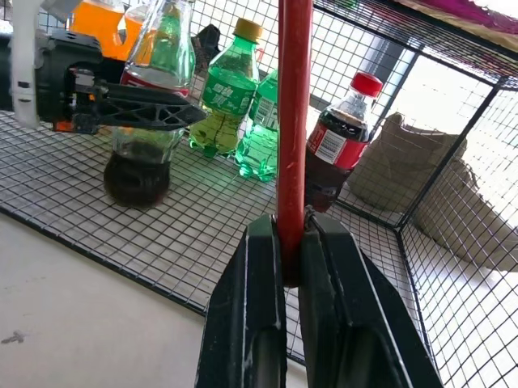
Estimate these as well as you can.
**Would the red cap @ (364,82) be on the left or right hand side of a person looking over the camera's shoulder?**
right

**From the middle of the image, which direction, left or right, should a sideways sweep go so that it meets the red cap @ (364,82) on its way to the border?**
right

